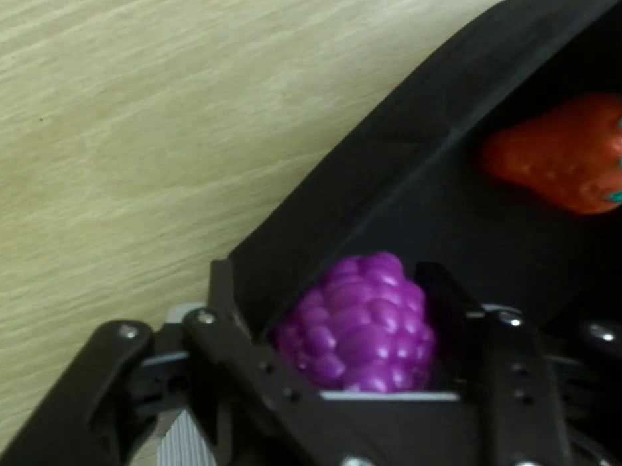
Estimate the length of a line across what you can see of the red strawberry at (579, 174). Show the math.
True size ≈ 4.4 cm
Opposite edges: (550, 110), (597, 214)
Apparent size = √((597 − 550)² + (214 − 110)²) = 114 px
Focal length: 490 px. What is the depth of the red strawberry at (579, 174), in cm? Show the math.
Distance = focal length × true size / apparent size = 490 × 4.4 / 114 = 18.9 cm
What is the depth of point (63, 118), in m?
0.18
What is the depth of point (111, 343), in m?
0.11
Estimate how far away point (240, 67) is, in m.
0.19
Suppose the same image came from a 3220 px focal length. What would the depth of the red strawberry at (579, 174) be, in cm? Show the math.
Distance = focal length × true size / apparent size = 3220 × 4.4 / 114 = 124.3 cm
